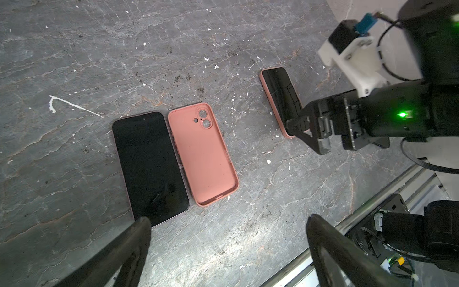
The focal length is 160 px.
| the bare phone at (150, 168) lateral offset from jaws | Left 11.1 cm |
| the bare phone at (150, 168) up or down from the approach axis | Down |
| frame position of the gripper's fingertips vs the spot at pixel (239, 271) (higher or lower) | Higher |
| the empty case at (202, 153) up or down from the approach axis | Down |
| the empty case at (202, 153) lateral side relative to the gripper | Left |
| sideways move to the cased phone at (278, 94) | Right 10.8 cm |
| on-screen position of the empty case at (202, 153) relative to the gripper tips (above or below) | Above |
